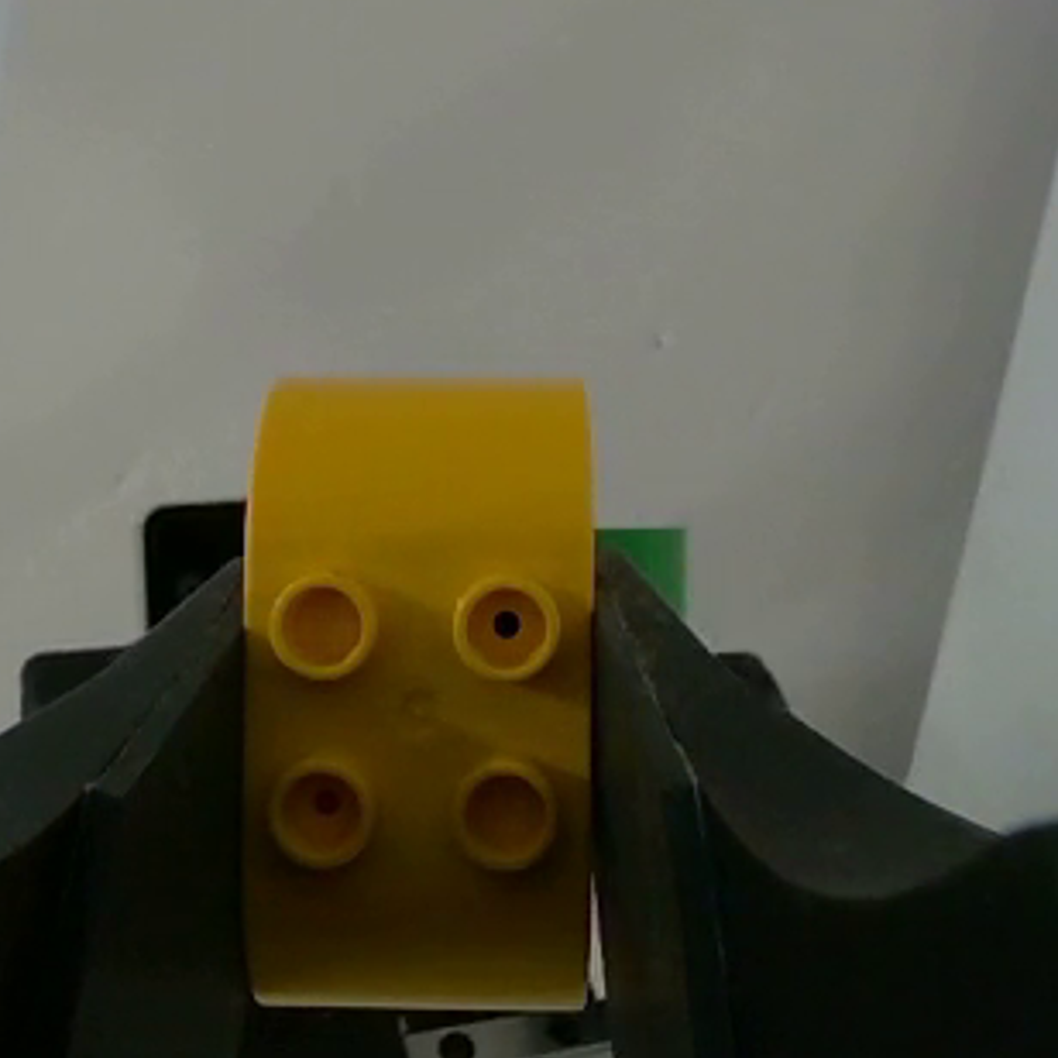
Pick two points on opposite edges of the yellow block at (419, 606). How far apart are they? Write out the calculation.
True size ≈ 5.5 cm
Endpoints: (419, 383), (419, 1004)
Size in the image = 1004 - 383 = 621 px
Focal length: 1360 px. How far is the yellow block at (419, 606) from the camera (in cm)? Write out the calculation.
Distance from the camera = focal length · true size / size in the image = 1360 · 5.5 / 621 = 12.0 cm
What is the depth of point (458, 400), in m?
0.129
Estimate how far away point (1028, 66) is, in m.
0.727
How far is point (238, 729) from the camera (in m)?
0.117
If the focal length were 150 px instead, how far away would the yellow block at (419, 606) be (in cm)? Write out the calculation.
Distance from the camera = focal length · true size / size in the image = 150 · 5.5 / 621 = 1.3 cm
